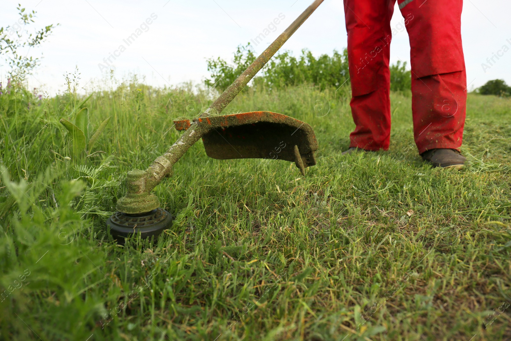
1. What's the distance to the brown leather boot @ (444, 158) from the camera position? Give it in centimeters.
109.9 cm
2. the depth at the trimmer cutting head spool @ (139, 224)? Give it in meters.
0.685 m
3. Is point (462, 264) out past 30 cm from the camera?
Yes
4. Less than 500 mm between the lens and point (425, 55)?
No
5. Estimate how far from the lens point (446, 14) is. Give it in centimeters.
106.8 cm
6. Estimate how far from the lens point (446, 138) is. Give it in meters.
1.124 m
